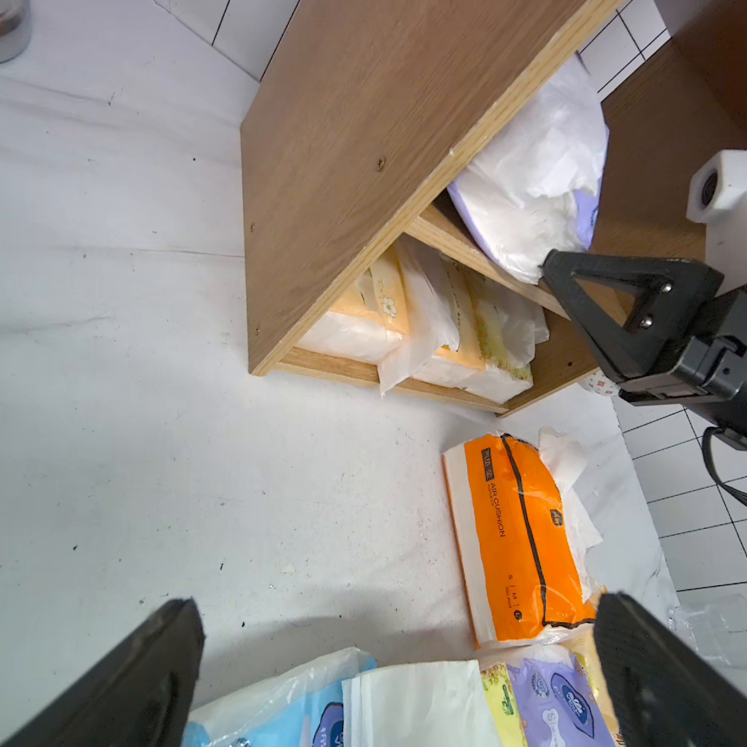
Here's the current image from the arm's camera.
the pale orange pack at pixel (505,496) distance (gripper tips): 277mm
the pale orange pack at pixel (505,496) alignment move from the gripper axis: right 103mm; down 154mm
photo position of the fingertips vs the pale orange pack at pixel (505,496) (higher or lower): lower
